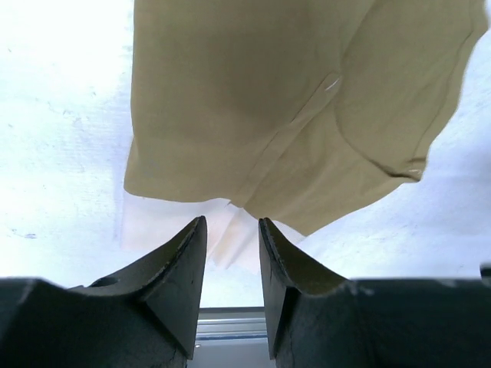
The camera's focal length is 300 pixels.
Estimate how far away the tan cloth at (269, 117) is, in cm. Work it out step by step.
Actual size ≈ 19.9 cm
Opposite edges: (132, 117), (449, 117)
Apparent size = 449 − 132 = 317 px
Depth = focal length × actual size / apparent size = 300 × 19.9 / 317 = 18.8 cm
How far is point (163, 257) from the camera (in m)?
0.093
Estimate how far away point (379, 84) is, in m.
0.172
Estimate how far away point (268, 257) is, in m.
0.095
